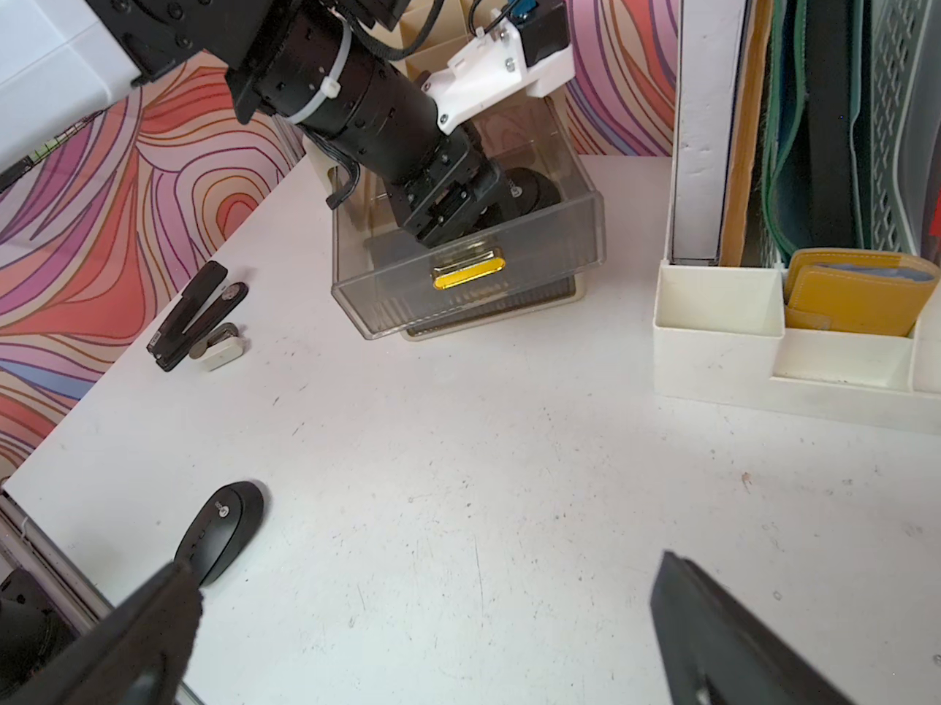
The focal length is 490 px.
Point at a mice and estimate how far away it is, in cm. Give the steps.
Position in the image: (224, 525)
Opposite edges: (199, 512), (243, 548)
Size in pixels = √((243 − 199)² + (548 − 512)²) = 57 px
True size ≈ 5.7 cm
Distance from the camera = focal length × true size ÷ size in pixels = 490 × 5.7 ÷ 57 = 49.0 cm
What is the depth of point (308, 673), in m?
0.390
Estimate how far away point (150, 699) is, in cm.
8.1
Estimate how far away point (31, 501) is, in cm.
60.6
